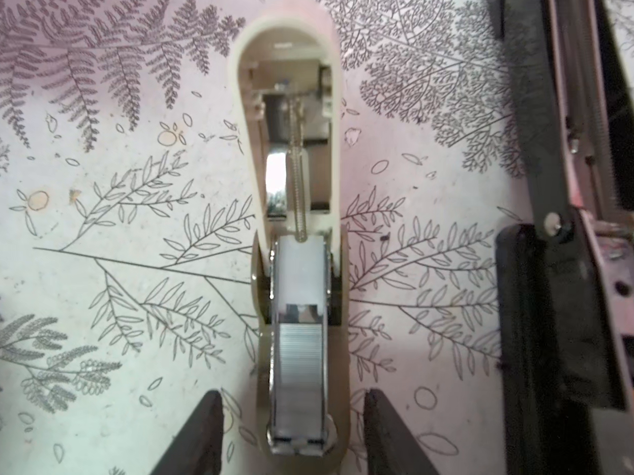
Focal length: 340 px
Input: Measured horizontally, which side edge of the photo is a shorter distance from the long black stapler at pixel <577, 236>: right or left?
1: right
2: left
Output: 1
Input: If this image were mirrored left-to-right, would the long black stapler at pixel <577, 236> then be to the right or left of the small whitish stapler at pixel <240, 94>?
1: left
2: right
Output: 1
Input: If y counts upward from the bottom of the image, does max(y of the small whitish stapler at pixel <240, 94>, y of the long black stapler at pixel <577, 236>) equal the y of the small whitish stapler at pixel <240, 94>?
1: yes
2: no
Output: 1
